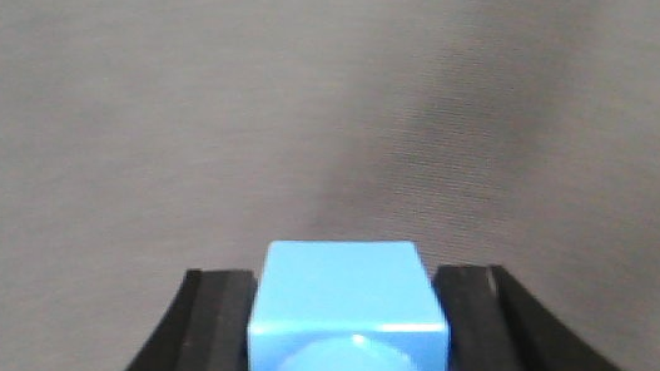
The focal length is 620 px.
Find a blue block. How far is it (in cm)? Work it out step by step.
Pixel: (350, 330)
Edge pixels: (249, 355), (447, 355)
Apparent span = 447 - 249 = 198 px
Physical span: about 2.8 cm
Distance from the camera = focal length * physical span / apparent span = 620 * 2.8 / 198 = 8.8 cm
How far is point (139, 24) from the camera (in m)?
0.295
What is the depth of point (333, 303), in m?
0.093
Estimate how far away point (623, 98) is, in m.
0.274
